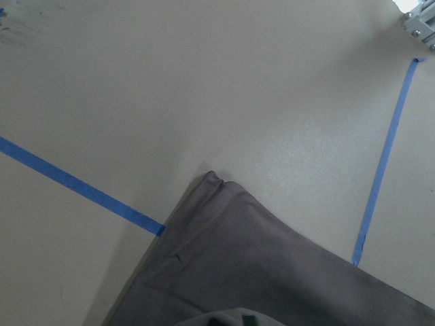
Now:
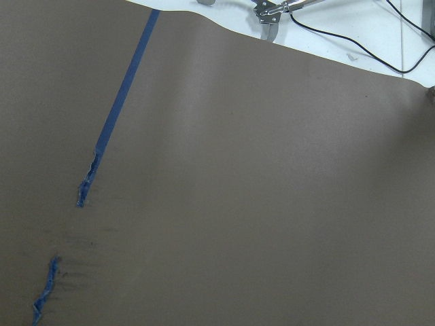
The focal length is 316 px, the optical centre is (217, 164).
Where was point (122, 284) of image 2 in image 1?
[61, 59]
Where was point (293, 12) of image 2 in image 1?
out of view
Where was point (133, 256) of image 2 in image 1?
[80, 41]
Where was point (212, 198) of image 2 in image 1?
[176, 23]
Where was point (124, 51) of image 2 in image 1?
out of view
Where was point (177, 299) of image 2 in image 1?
[112, 92]
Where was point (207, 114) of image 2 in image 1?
out of view
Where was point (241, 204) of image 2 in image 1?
[203, 39]
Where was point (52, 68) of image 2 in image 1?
out of view
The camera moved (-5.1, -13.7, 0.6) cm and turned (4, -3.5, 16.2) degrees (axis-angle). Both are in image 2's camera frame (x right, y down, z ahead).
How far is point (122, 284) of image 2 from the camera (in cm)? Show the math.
Match in image 1: (61, 59)
Lens distortion: small
With the camera's turn undone = (61, 59) rotated by (-4, 3.5, -16.2) degrees = (67, 128)
Disparity in y = 128 - 284 = -156 px
Pixels from centre = 128 - 164 = -36 px
Depth = (focal length * move down - pixels from centre * move ahead) / disparity = (316 * (-13.7) - (-36) * 0.6) / (-156) = (-4329.2 - (-21.6)) / (-156) = -4307.6 / (-156) = 27.6 cm
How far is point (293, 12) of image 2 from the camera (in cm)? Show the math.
Match in image 1: out of view, so can't triangulate
Depth by eye ~ 57.0 cm
